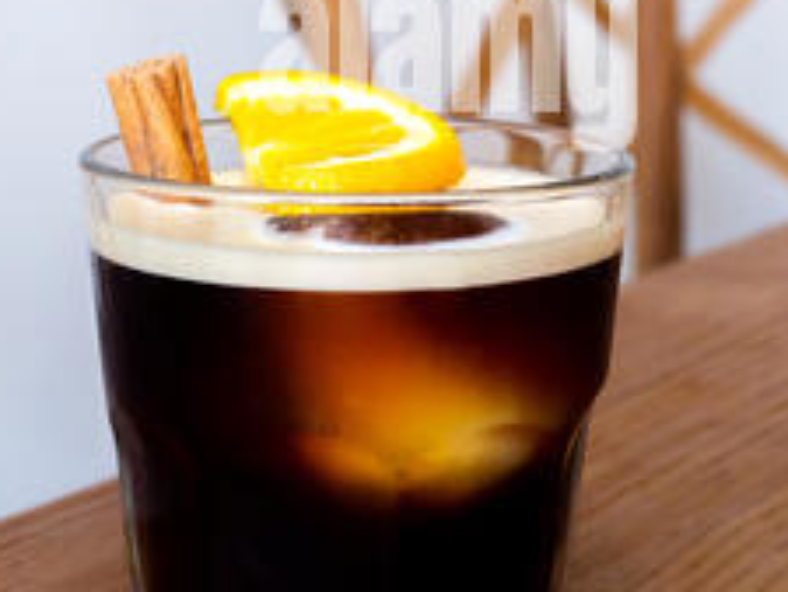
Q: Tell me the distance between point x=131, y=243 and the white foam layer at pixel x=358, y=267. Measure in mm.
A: 40 millimeters
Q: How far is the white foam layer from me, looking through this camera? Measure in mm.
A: 404 millimeters
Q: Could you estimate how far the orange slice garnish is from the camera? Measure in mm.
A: 432 millimeters
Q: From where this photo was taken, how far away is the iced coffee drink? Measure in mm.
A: 412 millimeters
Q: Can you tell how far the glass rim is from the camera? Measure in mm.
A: 392 millimeters
